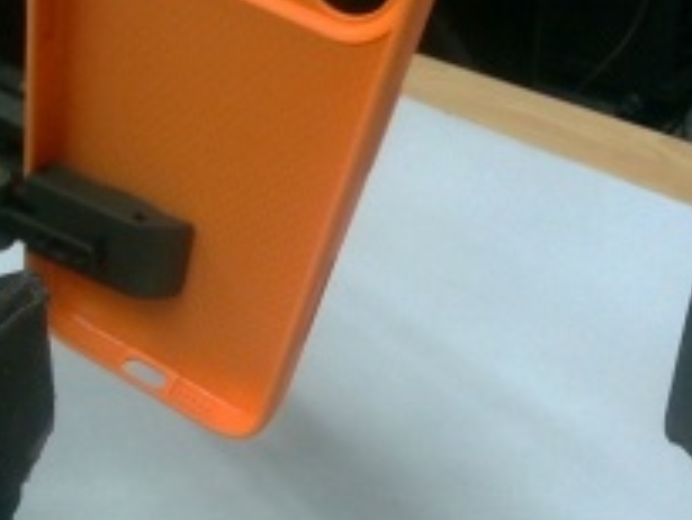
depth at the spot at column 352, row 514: 29.6 cm.
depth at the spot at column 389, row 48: 12.4 cm.
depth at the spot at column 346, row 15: 12.9 cm.
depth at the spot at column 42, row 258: 18.6 cm.
